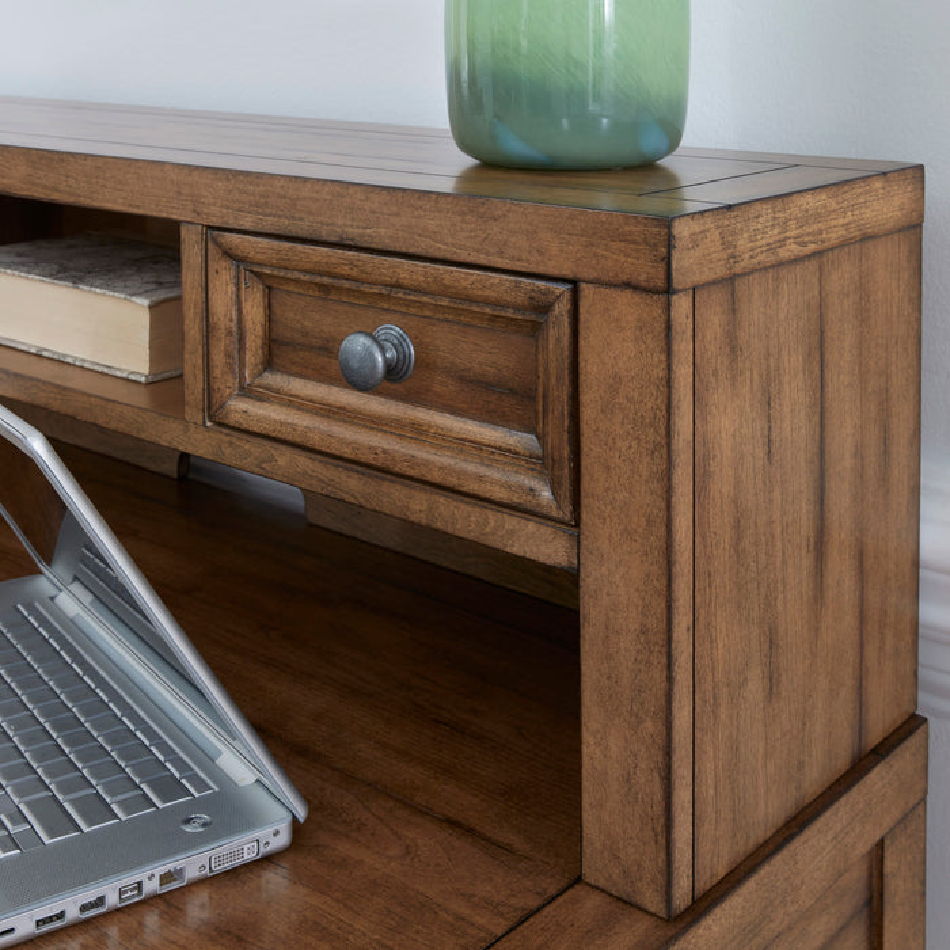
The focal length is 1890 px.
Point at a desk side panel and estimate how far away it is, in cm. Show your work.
Position in the image: (804, 532)
Edges: (717, 880), (836, 250)
Apparent span = sqrt((836 - 717)^2 + (880 - 250)^2) = 641 px
Actual span: about 30.5 cm
Distance = focal length * actual span / apparent span = 1890 * 30.5 / 641 = 89.9 cm
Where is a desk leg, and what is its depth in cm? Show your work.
Position in the image: (633, 596)
Edges: (633, 292), (638, 905)
Apparent span = sqrt((638 - 633)^2 + (905 - 292)^2) = 613 px
Actual span: about 27.0 cm
Distance = focal length * actual span / apparent span = 1890 * 27.0 / 613 = 83.2 cm
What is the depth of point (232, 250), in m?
0.957
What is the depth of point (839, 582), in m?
0.935
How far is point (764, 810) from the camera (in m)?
0.902
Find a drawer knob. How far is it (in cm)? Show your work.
Position in the image: (376, 357)
Edges: (339, 367), (411, 348)
Apparent span = sqrt((411 - 339)^2 + (367 - 348)^2) = 74 px
Actual span: about 3.5 cm
Distance = focal length * actual span / apparent span = 1890 * 3.5 / 74 = 89.4 cm
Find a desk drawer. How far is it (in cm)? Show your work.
Position in the image: (449, 384)
Edges: (208, 303), (572, 425)
Apparent span = sqrt((572 - 208)^2 + (425 - 303)^2) = 384 px
Actual span: about 18.3 cm
Distance = focal length * actual span / apparent span = 1890 * 18.3 / 384 = 90.1 cm
